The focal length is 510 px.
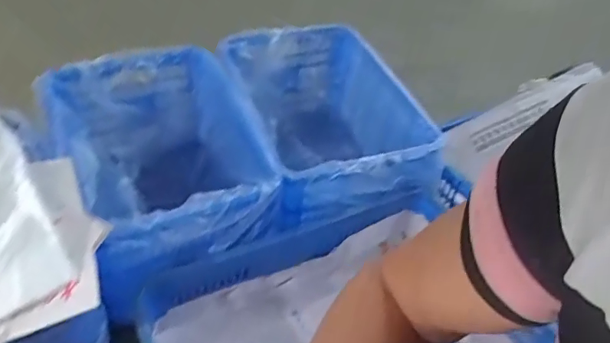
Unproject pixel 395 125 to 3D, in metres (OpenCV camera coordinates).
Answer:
(0.203, -0.104, 1.150)

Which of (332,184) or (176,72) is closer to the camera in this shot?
(332,184)

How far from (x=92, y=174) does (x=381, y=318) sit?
0.811 meters

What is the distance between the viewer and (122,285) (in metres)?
0.818

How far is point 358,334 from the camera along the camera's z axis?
0.349 metres

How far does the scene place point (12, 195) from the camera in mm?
678

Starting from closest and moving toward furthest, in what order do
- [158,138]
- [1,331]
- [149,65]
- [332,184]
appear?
[1,331] < [332,184] < [149,65] < [158,138]

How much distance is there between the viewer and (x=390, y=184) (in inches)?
37.81

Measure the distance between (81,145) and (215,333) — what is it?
0.469 m

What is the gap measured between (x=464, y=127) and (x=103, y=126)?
0.812 meters

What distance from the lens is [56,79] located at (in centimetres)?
107.1

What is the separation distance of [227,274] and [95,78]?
52.9 cm

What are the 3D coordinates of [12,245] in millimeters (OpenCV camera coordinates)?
(-388, 98, 678)

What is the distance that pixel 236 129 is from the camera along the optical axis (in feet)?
3.985

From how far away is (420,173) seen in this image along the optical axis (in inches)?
38.15

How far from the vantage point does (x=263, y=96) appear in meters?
1.263

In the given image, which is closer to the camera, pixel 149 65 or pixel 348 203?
pixel 348 203

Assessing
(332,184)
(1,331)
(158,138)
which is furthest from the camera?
(158,138)

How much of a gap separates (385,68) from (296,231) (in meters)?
0.428

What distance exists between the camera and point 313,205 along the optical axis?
0.947m

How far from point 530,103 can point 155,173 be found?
2.975 feet

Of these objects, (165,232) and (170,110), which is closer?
(165,232)

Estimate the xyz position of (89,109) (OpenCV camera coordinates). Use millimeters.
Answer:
(-475, -137, 1124)
